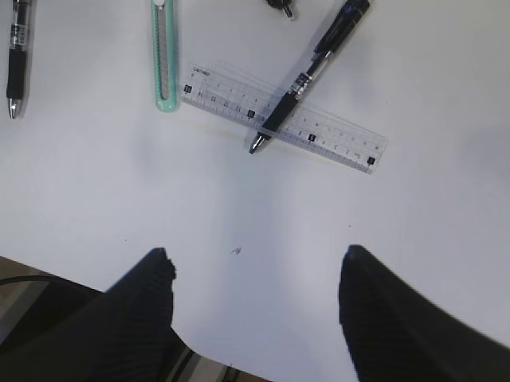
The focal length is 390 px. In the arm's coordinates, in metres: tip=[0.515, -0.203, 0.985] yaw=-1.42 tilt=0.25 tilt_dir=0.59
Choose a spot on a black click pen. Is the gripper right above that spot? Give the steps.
Black click pen: pixel (284, 107)
Where the gripper would land: (273, 159)
Gap right in the picture ≈ 0.007 m
Gap up in the picture ≈ 0.041 m
Picture right, in the arm's axes = (cos(yaw), sin(yaw)) = (cos(-1.42), sin(-1.42)) = (0.150, -0.989)
Picture up, in the arm's axes = (-sin(yaw), cos(yaw)) = (0.989, 0.150)
Move = gap right × picture right + gap up × picture up = 0.007 × (0.150, -0.989) + 0.041 × (0.989, 0.150) = (0.042, -0.001) m
Target = tip + move = (0.515, -0.203) + (0.042, -0.001) = (0.557, -0.204) m
Length of the move = √(0.042² + (-0.001)²) = 0.042 m
Lined up (within 0.02 m)? 0.042 ≥ 0.02, so no
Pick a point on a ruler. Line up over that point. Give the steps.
Ruler: pixel (224, 91)
Where the gripper would land: (273, 159)
Gap right in the picture ≈ -0.036 m
Gap up in the picture ≈ 0.053 m
Picture right, in the arm's axes = (cos(yaw), sin(yaw)) = (cos(-1.42), sin(-1.42)) = (0.150, -0.989)
Picture up, in the arm's axes = (-sin(yaw), cos(yaw)) = (0.989, 0.150)
Move = gap right × picture right + gap up × picture up = -0.036 × (0.150, -0.989) + 0.053 × (0.989, 0.150) = (0.047, 0.044) m
Target = tip + move = (0.515, -0.203) + (0.047, 0.044) = (0.562, -0.159) m
Length of the move = √(0.047² + 0.044²) = 0.064 m
Lined up before the move (within 0.02 m)? 0.064 ≥ 0.02, so no
